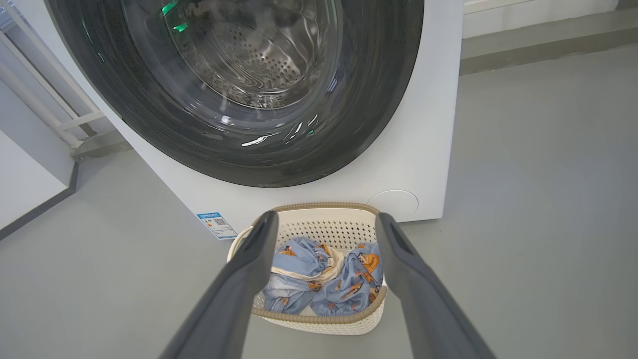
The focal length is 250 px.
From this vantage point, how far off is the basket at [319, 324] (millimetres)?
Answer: 365 mm
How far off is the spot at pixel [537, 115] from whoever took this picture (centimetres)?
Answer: 77.9 cm
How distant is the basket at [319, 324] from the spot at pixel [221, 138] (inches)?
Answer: 13.4 in
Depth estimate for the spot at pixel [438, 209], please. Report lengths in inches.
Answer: 21.6 in
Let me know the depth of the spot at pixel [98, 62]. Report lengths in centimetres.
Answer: 35.6 cm
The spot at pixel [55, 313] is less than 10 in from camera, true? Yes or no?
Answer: no
